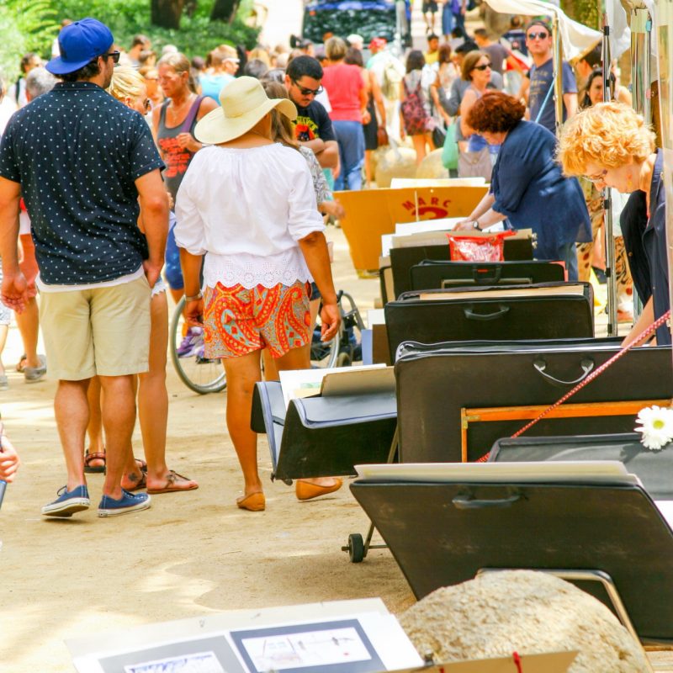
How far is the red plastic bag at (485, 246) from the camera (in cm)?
1199.2
